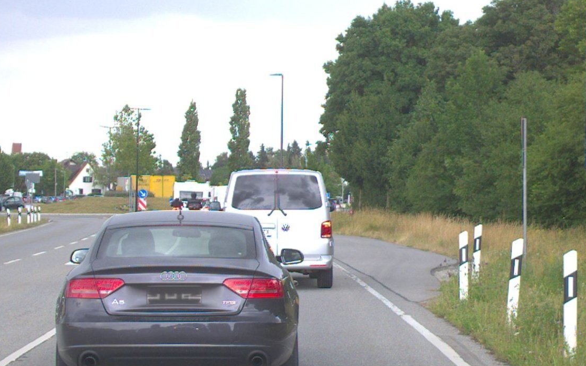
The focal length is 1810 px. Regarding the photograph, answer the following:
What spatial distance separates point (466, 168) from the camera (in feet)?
250

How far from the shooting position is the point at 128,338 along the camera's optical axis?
12623 mm

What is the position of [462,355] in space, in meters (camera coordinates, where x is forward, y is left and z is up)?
(17.35, -1.63, -1.66)

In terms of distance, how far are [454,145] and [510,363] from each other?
61.2 metres

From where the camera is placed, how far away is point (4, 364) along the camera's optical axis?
16334 millimetres

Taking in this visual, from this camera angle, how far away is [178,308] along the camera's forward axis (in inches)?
500

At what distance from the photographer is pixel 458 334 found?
19.9 m

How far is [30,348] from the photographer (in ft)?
59.1

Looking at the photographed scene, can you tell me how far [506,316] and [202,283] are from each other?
28.4 feet

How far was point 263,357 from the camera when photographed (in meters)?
12.7

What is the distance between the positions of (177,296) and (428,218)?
5968 centimetres

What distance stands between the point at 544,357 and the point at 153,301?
15.9 ft

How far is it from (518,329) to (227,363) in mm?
7878

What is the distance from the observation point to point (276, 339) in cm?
1273

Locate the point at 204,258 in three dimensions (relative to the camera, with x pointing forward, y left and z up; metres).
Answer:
(12.95, 0.63, -0.53)

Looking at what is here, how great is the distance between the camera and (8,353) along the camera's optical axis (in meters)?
17.5

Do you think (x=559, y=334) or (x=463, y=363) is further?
(x=559, y=334)

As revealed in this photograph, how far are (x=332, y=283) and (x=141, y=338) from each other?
17869mm

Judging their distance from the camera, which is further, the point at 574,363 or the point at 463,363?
the point at 463,363

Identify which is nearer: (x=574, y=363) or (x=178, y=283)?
(x=178, y=283)

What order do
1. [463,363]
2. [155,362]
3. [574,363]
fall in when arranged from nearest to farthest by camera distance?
1. [155,362]
2. [574,363]
3. [463,363]

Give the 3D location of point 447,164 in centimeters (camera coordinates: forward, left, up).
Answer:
(7680, -657, 79)

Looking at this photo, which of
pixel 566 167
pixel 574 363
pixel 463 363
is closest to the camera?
pixel 574 363
